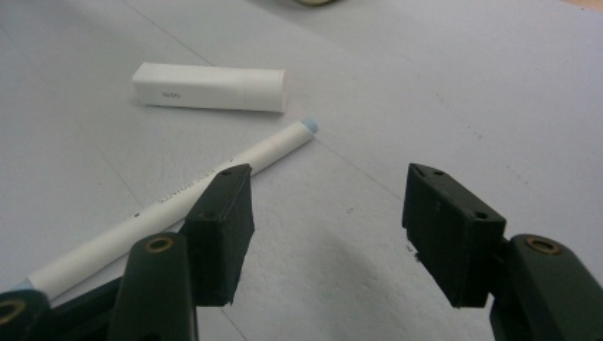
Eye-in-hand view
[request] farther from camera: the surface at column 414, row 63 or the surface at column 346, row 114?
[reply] That would be the surface at column 414, row 63.
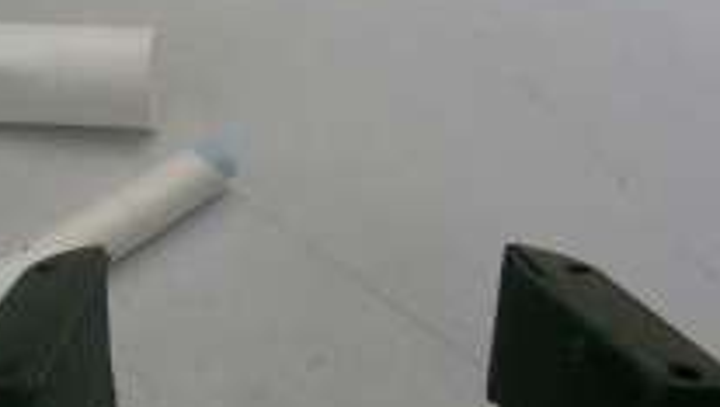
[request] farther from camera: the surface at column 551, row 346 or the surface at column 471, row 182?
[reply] That would be the surface at column 471, row 182.
